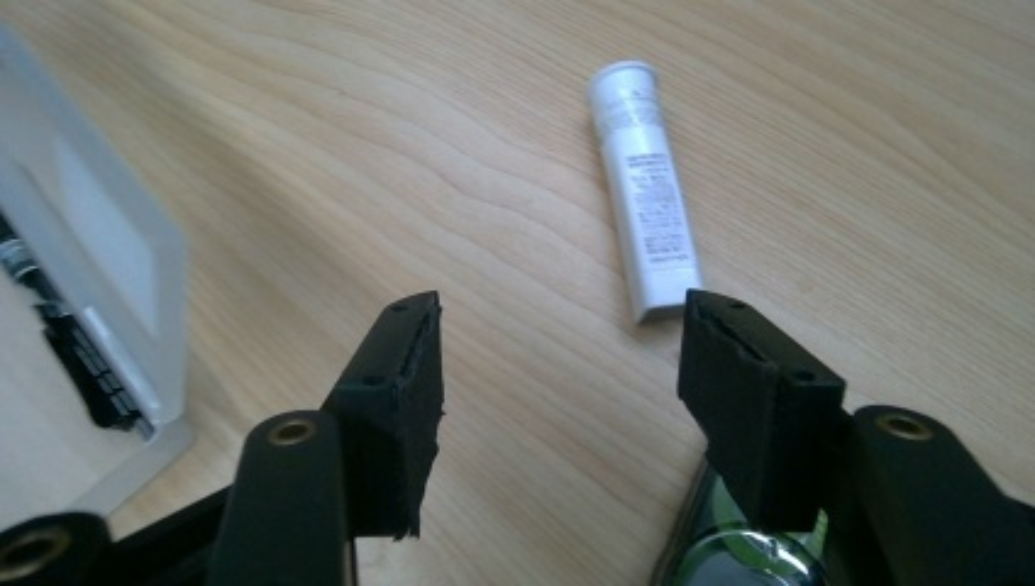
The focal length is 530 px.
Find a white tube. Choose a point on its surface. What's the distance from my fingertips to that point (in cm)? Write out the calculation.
Where the fingertips would meet: pixel (558, 323), depth ≈ 11.2 cm
White tube: pixel (660, 257), depth ≈ 16.2 cm
Forward = object depth − fingertip depth = 16.2 − 11.2 = 5.0 cm
Right of the fingertips ≈ 3.5 cm
Down from the fingertips ≈ -1.7 cm
Total distance = √(forward² + right² + down²) = √(5.0² + 3.5² + (-1.7)²) = 6.3 cm
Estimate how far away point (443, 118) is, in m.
0.207
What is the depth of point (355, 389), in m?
0.070
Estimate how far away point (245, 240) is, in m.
0.190
